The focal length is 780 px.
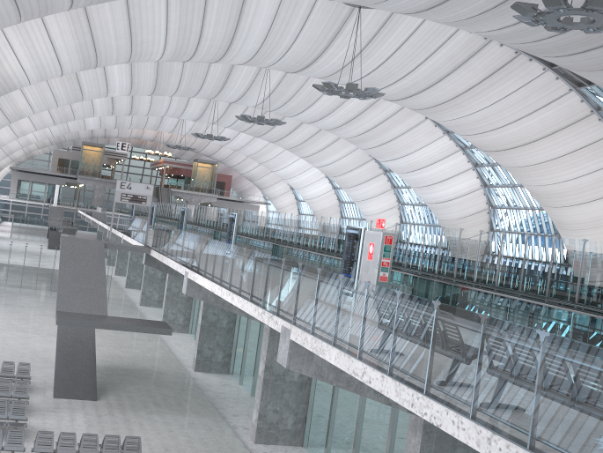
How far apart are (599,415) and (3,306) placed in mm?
41398

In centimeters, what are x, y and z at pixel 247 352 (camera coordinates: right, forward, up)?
(-219, 3167, -509)

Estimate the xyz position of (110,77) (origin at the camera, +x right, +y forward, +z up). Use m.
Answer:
(-15.25, 61.34, 11.85)

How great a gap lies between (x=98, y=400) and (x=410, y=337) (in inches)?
742

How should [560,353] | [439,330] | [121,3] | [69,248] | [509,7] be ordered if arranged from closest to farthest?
[560,353] → [439,330] → [69,248] → [509,7] → [121,3]

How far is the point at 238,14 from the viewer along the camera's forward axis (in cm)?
4367

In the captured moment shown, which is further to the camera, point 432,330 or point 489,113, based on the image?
point 489,113

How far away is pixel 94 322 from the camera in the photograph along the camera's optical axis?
78.0 feet

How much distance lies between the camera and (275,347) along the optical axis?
23982 millimetres

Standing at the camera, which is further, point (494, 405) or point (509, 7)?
point (509, 7)

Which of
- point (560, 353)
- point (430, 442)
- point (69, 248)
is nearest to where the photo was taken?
point (560, 353)

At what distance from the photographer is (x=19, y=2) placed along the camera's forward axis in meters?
27.0

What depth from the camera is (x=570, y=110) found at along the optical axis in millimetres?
50280

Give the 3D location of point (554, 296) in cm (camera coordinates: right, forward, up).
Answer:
(532, 1694, -148)

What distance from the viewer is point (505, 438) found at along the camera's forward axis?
24.1ft

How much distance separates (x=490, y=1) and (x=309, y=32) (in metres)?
15.0

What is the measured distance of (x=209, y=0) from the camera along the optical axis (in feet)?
139

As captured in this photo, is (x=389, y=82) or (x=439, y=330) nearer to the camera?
(x=439, y=330)

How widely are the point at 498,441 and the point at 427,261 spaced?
49.2 feet

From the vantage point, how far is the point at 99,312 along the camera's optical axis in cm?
2548

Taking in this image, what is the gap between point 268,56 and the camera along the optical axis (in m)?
49.0

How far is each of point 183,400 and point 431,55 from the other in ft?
94.1

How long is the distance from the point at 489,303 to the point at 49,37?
32.9m
